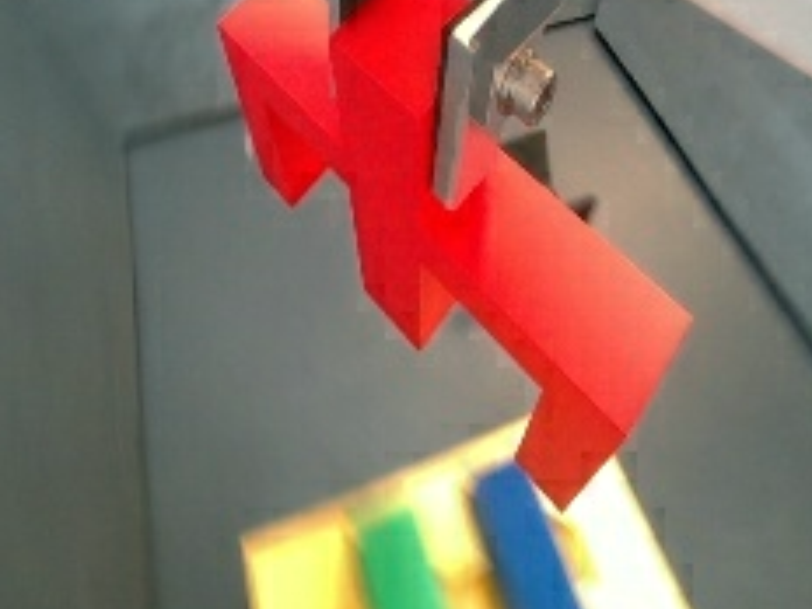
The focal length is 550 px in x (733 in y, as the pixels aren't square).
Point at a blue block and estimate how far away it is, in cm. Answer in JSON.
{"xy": [540, 596], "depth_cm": 29.1}
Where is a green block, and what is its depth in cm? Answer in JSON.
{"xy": [404, 600], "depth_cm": 28.9}
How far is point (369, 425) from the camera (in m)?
0.42
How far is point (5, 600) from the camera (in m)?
0.29
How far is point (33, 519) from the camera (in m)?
0.32
